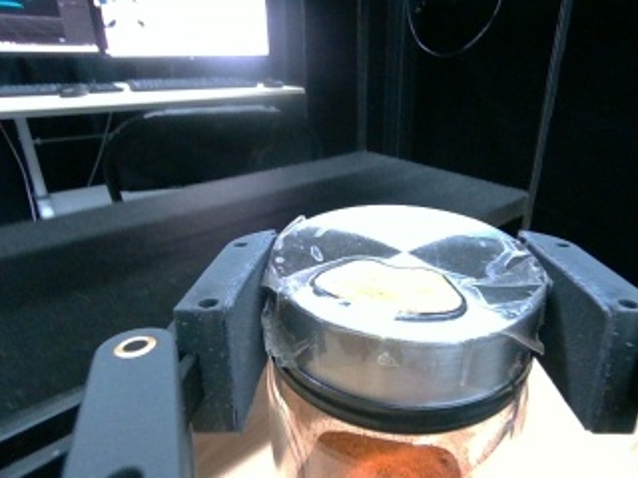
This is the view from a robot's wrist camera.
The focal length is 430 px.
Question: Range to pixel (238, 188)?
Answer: About 33 centimetres

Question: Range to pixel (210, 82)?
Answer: About 182 centimetres

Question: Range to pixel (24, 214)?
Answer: About 195 centimetres

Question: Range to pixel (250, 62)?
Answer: About 220 centimetres

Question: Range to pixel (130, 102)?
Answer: About 146 centimetres

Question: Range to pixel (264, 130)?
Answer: About 86 centimetres

